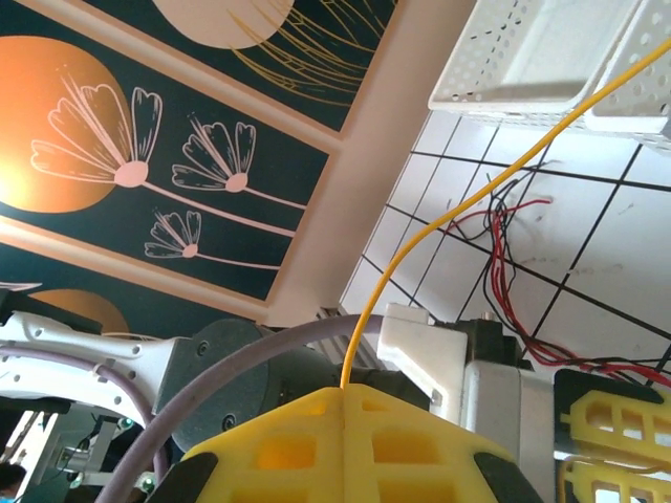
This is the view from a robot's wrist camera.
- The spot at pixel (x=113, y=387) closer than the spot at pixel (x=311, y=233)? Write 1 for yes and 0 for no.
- 1
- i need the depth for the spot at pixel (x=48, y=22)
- 59.8 centimeters.
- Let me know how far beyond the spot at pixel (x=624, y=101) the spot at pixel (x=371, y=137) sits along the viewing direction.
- 47.4 centimeters.
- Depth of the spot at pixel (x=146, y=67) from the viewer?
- 64.7 centimeters.
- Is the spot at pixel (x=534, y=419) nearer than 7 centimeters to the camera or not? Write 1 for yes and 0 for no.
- 0
